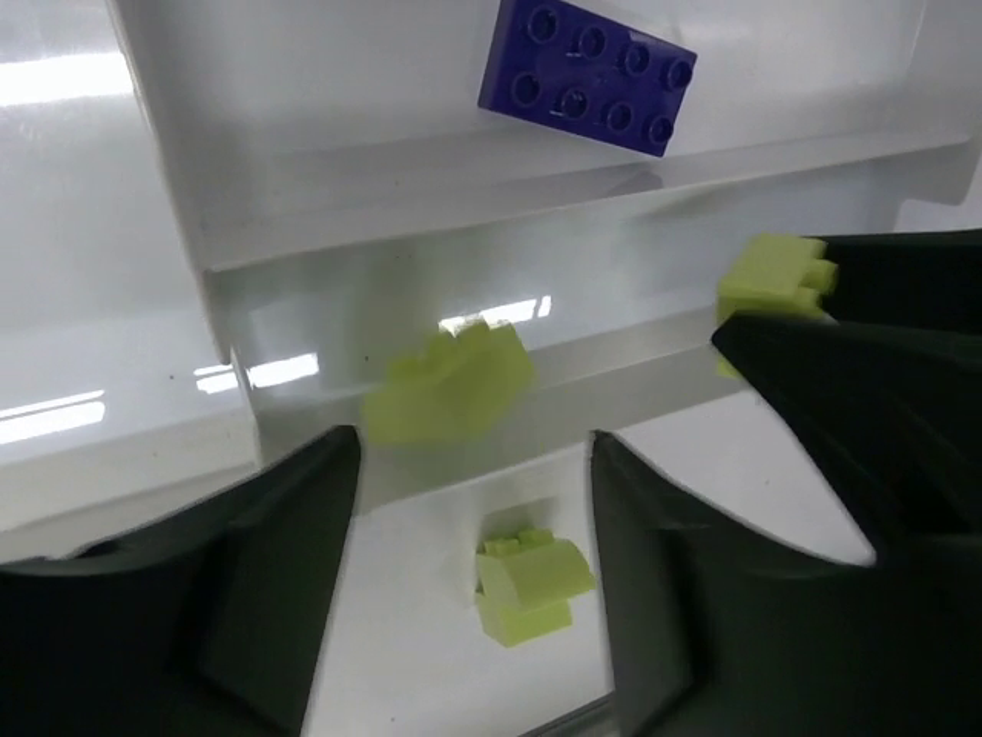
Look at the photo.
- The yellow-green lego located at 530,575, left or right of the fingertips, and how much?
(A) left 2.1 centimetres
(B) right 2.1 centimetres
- B
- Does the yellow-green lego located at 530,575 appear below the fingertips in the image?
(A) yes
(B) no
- A
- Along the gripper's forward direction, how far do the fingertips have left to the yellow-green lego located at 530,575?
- 0.5 centimetres.
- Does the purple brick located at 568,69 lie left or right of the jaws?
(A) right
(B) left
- A
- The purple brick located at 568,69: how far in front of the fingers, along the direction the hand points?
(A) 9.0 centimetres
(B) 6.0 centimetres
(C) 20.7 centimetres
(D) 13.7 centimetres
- A
